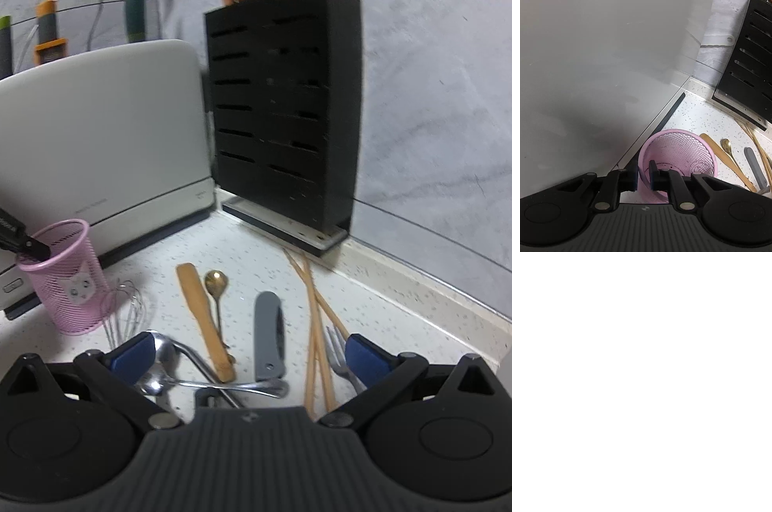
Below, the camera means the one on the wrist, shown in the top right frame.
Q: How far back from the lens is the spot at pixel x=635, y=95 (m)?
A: 0.131 m
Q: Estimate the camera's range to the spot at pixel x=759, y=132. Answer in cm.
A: 31.3 cm
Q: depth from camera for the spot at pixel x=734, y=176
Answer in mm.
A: 239 mm
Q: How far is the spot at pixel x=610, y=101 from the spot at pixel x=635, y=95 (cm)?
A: 3.6 cm
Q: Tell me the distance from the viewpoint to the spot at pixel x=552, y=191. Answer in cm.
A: 6.1 cm
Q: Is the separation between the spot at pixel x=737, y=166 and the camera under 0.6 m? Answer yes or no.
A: yes
